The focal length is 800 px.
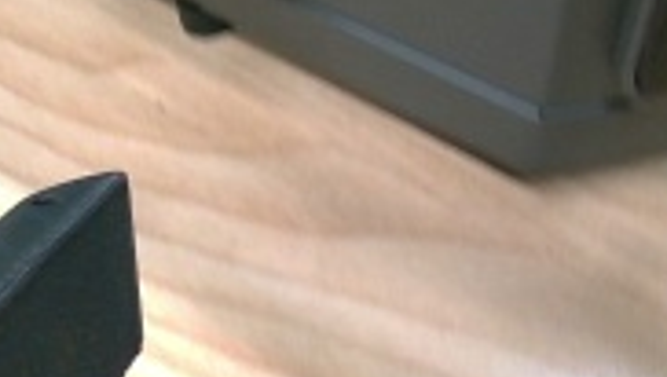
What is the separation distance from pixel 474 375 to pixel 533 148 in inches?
2.06

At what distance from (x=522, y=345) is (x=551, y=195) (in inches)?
1.67

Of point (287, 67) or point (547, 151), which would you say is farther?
point (287, 67)

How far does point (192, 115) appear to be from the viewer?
0.224 m

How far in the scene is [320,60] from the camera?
0.215 meters

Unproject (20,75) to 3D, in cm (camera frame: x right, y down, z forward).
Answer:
(-9.1, -3.3, 23.7)

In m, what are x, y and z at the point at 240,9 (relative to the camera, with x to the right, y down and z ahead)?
(-0.025, -0.049, 0.219)

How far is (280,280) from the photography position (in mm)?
193

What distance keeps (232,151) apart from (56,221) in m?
0.132

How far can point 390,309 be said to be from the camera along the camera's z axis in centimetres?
18.7

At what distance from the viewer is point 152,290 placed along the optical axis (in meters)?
0.194

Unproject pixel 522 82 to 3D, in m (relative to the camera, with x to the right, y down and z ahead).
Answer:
(0.040, -0.023, 0.167)

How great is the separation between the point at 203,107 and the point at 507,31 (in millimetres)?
98

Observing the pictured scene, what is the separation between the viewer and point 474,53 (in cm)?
17.0

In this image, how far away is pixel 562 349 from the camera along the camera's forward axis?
0.589ft

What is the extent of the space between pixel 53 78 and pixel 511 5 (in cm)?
14.2

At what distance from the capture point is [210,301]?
0.191 metres

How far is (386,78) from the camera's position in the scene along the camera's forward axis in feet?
0.648

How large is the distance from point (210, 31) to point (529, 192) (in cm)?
10.5
